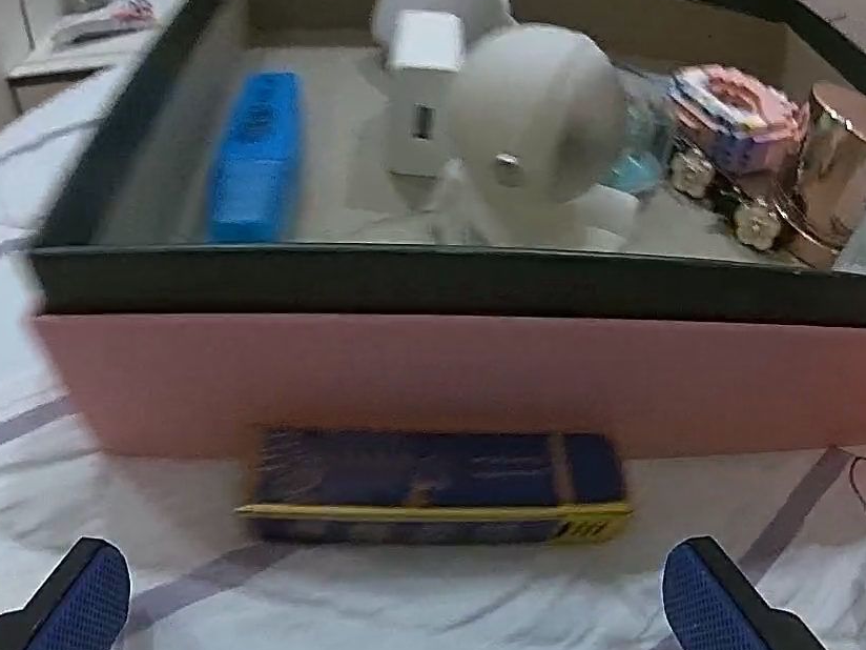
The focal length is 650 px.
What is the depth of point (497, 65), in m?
0.131
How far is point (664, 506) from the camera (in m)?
0.136
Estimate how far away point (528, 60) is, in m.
0.131
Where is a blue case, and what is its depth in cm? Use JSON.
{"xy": [256, 164], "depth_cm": 18.1}
